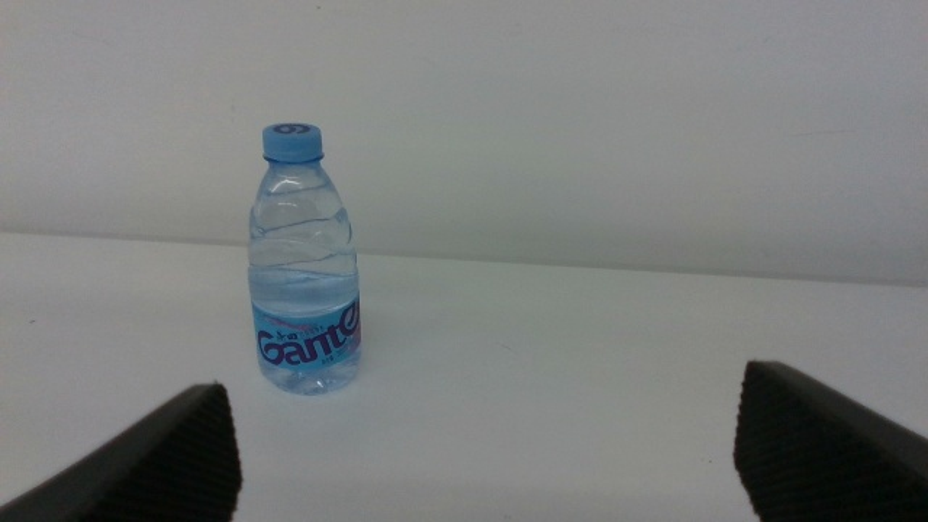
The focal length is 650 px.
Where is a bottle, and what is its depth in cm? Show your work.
Position in the image: (300, 248)
Edges: (291, 124), (312, 393)
Size in pixels = sqrt((312 - 291)^2 + (393 - 124)^2) = 270 px
Actual size: about 17.1 cm
Distance from the camera = focal length * actual size / size in pixels = 650 * 17.1 / 270 = 41.2 cm
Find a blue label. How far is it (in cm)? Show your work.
Position in the image: (305, 342)
Edges: (257, 339), (360, 333)
Size in pixels = sqrt((360 - 257)^2 + (339 - 333)^2) = 103 px
Actual size: about 6.6 cm
Distance from the camera = focal length * actual size / size in pixels = 650 * 6.6 / 103 = 41.7 cm
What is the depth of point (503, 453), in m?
0.39
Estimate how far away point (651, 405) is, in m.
0.44
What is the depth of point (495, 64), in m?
0.58
